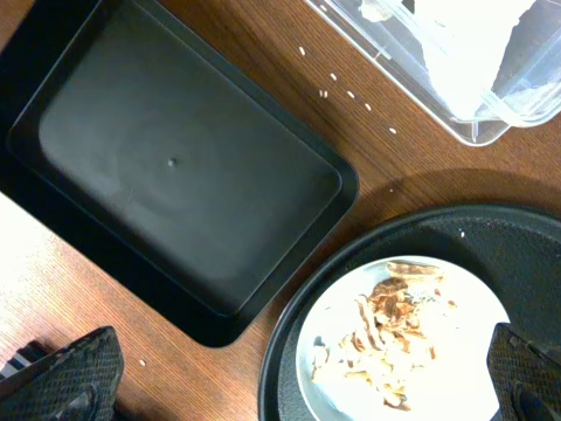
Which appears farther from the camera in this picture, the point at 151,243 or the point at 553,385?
the point at 151,243

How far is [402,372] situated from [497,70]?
26.7cm

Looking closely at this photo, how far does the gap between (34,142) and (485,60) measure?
0.381 m

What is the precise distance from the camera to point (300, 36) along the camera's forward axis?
31.1 centimetres

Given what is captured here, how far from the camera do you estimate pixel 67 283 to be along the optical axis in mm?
356

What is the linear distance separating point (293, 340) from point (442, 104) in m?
0.238

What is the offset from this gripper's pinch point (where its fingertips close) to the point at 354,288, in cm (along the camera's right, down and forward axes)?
(5.8, 3.3, 22.8)

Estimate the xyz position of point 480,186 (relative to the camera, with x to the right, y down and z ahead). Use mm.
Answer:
(172, -21, 314)

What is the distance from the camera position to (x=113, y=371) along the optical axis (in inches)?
3.76

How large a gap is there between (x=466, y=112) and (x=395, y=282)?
15.3 cm

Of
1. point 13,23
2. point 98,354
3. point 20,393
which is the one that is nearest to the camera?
point 20,393

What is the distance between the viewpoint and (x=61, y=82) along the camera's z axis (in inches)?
13.08

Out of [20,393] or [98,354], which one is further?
[98,354]

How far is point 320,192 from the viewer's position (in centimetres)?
32.5

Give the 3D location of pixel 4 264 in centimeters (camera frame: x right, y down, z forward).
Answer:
(-24.8, 4.9, 35.8)

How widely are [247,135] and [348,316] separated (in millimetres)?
178

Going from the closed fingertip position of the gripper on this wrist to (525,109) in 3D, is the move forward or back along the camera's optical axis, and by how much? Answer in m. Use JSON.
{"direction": "forward", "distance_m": 0.115}

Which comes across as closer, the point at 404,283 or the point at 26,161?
the point at 404,283

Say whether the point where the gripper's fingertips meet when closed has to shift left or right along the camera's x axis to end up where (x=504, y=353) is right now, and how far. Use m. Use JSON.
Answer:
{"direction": "right", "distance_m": 0.046}

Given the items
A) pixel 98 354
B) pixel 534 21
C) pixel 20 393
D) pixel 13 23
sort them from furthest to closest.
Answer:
pixel 13 23
pixel 534 21
pixel 98 354
pixel 20 393

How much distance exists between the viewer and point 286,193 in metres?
0.328

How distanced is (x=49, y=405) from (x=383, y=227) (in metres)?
0.267

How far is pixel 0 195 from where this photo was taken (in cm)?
34.9

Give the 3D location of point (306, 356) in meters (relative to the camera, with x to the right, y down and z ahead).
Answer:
(0.024, 0.130, 0.337)

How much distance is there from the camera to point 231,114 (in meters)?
0.323

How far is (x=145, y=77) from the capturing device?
325 mm

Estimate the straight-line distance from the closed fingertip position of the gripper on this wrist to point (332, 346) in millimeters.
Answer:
255
